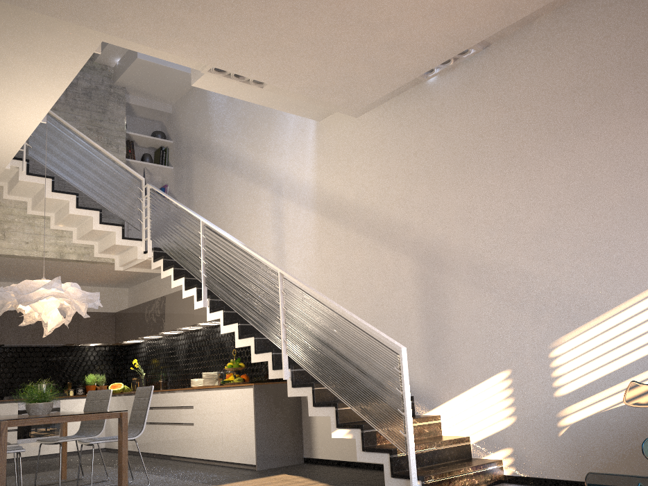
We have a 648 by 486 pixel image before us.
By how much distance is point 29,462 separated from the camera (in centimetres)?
862

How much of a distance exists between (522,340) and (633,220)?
120 centimetres

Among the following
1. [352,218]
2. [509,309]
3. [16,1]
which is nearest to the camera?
[16,1]

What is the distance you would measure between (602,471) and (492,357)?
3.76ft

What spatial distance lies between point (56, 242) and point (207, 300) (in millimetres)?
2927

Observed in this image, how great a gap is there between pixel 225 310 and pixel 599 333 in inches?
146

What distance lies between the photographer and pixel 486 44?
5.20 metres

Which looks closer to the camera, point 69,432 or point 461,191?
point 461,191

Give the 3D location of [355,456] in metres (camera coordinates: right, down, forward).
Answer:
(0.31, 2.12, 6.00)

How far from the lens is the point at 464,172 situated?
5.30m

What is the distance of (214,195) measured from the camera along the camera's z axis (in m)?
8.78

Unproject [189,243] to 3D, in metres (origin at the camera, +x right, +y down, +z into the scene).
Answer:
(-1.56, 0.01, 7.14)

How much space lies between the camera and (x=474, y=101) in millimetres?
5284

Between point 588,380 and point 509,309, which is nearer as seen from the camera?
point 588,380

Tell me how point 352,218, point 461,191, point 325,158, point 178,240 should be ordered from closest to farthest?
point 461,191
point 352,218
point 325,158
point 178,240

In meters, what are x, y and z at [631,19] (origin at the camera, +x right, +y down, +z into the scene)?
(2.12, -1.54, 4.29)

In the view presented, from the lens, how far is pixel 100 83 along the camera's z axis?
9.31 m

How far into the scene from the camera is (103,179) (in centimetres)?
807

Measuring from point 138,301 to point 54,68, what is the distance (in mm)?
6004

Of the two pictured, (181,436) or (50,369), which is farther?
(50,369)

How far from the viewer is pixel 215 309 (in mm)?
6620

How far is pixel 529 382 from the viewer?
15.1 ft

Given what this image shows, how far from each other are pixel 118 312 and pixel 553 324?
305 inches
